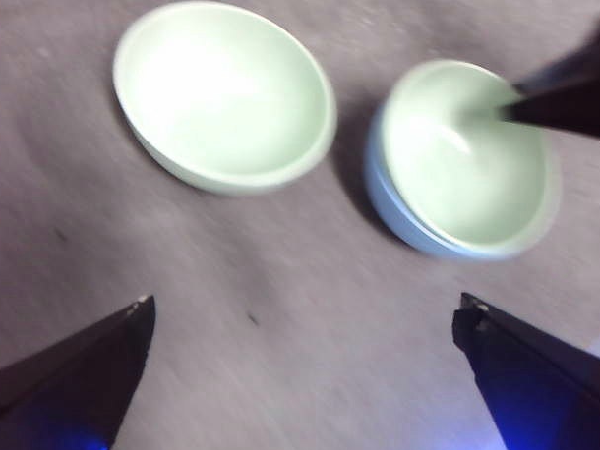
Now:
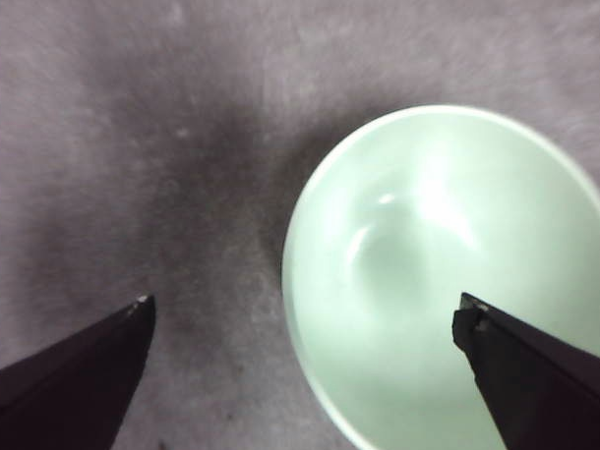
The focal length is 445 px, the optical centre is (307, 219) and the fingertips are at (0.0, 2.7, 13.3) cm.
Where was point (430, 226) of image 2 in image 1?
[217, 90]
